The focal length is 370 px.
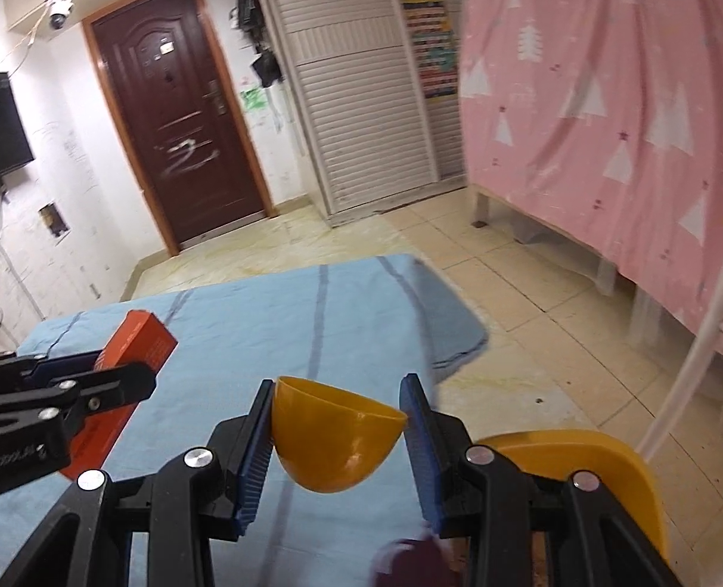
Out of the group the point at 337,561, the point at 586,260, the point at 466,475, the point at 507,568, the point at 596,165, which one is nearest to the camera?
the point at 507,568

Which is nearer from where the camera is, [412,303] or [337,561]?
[337,561]

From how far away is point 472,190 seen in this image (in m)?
1.809

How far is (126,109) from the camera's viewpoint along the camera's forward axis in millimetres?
1964

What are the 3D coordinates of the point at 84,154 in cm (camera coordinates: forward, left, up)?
(191.7, 195.6, 101.5)

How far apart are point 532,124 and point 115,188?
8.728 ft

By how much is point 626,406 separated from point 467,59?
5.172 feet

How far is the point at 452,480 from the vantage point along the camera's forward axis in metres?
0.074

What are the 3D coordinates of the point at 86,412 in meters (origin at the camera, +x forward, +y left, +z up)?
(0.107, 0.106, -0.046)

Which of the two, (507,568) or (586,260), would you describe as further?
(586,260)

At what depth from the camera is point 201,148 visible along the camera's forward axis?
2325 millimetres

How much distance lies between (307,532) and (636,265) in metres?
1.231

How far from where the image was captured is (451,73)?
6.691 ft

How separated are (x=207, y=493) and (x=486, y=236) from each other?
1917 mm

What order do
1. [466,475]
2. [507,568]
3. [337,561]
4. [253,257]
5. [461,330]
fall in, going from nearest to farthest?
1. [507,568]
2. [466,475]
3. [337,561]
4. [461,330]
5. [253,257]

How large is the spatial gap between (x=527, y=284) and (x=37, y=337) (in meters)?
1.586

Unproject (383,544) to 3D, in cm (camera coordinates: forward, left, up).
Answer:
(13.9, -1.2, -11.5)

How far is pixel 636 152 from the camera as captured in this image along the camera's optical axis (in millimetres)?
860

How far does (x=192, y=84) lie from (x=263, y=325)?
2.567 metres

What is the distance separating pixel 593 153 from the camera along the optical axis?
1026 millimetres

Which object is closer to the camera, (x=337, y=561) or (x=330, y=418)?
(x=330, y=418)

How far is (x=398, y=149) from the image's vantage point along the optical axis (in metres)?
2.171

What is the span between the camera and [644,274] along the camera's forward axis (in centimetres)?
91.3
